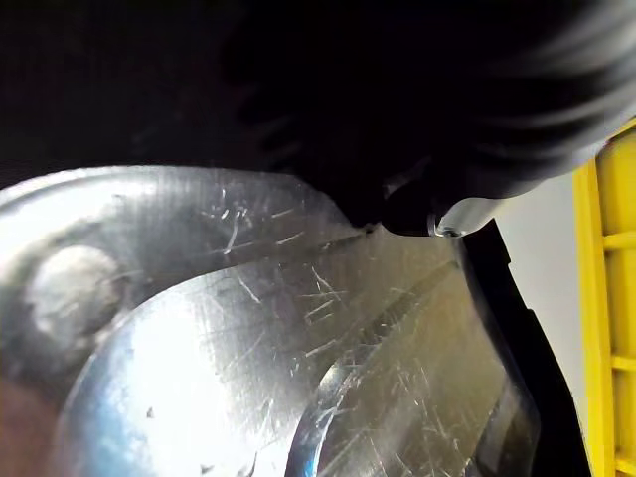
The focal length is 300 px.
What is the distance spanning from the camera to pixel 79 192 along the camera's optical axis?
4.14 inches

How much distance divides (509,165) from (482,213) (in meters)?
0.02

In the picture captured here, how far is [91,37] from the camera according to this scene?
0.09m

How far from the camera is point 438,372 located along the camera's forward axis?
16.7 centimetres

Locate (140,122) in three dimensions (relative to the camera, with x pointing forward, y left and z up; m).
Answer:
(0.104, 0.063, 0.043)

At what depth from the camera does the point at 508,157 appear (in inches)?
3.09

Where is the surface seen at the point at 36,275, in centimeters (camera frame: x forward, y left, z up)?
(10.0, 9.6, -0.9)

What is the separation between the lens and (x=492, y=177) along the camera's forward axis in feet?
0.28

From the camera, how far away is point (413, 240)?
6.16 inches

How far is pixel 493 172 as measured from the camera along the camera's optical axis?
8.5 cm

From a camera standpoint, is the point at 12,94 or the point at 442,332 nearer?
the point at 12,94

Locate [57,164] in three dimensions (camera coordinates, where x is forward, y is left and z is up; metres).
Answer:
(0.095, 0.085, 0.027)

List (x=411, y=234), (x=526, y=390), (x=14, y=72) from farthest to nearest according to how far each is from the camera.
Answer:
(x=526, y=390) → (x=411, y=234) → (x=14, y=72)

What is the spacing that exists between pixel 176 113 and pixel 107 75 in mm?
21

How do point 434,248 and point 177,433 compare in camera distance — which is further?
point 434,248

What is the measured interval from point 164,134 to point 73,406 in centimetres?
9.6

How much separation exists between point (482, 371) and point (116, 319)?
0.20m

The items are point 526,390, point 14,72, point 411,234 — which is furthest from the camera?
point 526,390

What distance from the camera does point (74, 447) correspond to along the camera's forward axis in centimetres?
9.3

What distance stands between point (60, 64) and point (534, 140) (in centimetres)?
13.3

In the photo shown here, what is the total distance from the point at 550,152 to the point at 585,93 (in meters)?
0.01

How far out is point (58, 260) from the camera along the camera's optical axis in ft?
0.34

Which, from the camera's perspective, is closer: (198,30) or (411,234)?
(198,30)
